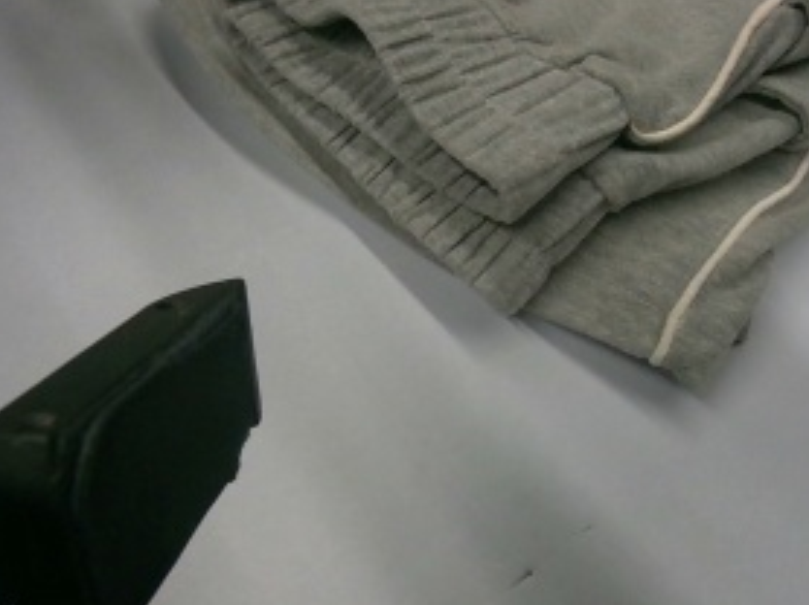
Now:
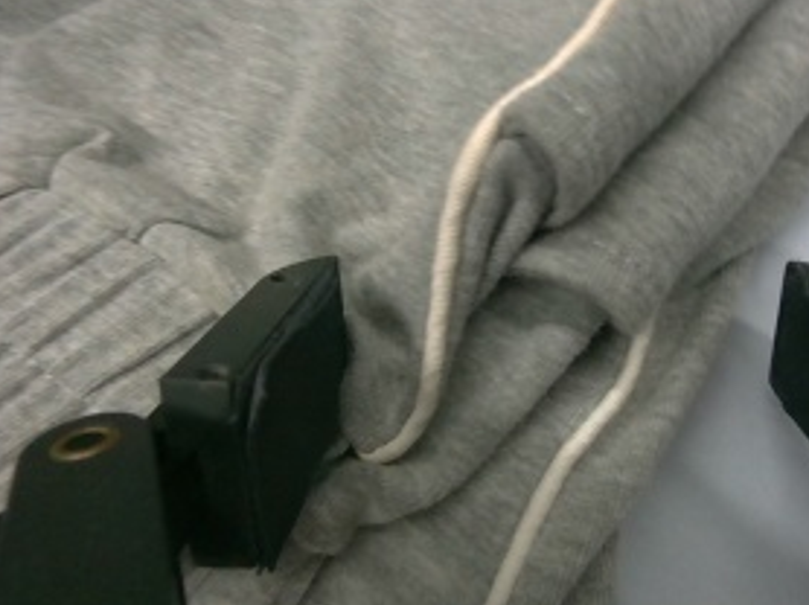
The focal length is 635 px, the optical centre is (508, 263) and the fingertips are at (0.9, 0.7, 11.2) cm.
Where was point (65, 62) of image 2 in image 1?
out of view
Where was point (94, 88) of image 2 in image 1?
out of view
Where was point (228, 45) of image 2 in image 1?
out of view
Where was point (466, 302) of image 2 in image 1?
[734, 78]
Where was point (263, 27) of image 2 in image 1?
out of view
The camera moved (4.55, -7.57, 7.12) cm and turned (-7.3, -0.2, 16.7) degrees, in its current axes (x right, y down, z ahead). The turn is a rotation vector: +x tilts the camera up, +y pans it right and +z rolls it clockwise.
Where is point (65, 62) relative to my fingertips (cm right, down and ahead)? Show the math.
Same point in image 1: out of view, so can't triangulate
Depth ≈ 11.4 cm
Right of the camera = (x − centre x) × depth / focal length = (65 − 508) × 11.4 / 635 = -8.0 cm
Down from the camera = (y − centre y) × depth / focal length = (62 − 263) × 11.4 / 635 = -3.6 cm
Offset = (right, down, depth) − fingertips = (-8.0, -3.6, 11.4) − (0.9, 0.7, 11.2) = (-8.9, -4.3, 0.2) cm
Between the fingers? no
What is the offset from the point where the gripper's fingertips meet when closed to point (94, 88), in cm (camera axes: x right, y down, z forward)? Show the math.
Same point in image 1: out of view, so can't triangulate
Depth ≈ 11.2 cm
Right of the camera = (x − centre x) × depth / focal length = (94 − 508) × 11.2 / 635 = -7.3 cm
Down from the camera = (y − centre y) × depth / focal length = (88 − 263) × 11.2 / 635 = -3.1 cm
Offset = (right, down, depth) − fingertips = (-7.3, -3.1, 11.2) − (0.9, 0.7, 11.2) = (-8.2, -3.8, 0.0) cm
Between the fingers? no
